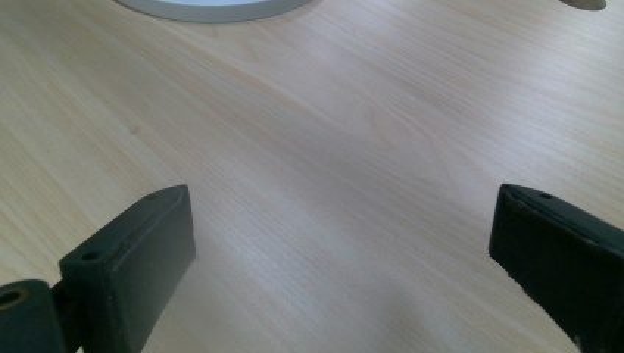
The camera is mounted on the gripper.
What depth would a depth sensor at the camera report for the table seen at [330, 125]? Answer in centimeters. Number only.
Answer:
18.1
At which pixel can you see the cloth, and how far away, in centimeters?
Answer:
Can't see any cloth
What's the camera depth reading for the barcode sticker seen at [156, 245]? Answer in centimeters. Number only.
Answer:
No barcode sticker visible
